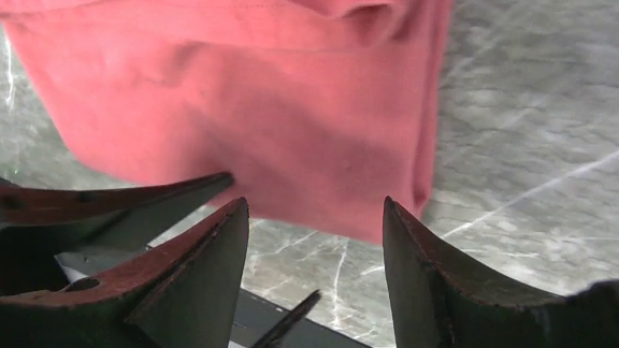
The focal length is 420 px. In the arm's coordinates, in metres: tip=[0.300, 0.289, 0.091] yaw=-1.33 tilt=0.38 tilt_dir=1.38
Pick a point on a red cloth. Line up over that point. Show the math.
Red cloth: at (257, 40)
Going straight down, the gripper lands at: (363, 114)
Error right in the picture ~ -0.040 m
Error up in the picture ~ 0.039 m
Picture right, in the arm's axes = (cos(yaw), sin(yaw)) = (cos(-1.33), sin(-1.33)) = (0.238, -0.971)
Picture up, in the arm's axes = (-sin(yaw), cos(yaw)) = (0.971, 0.238)
Move = error right * picture right + error up * picture up = -0.040 * (0.238, -0.971) + 0.039 * (0.971, 0.238) = (0.028, 0.048) m
Target = tip + move = (0.300, 0.289) + (0.028, 0.048) = (0.328, 0.337) m
Length of the move = sqrt(0.028**2 + 0.048**2) = 0.056 m
Lined up before moving (within 0.02 m)? 0.056 >= 0.02, so no
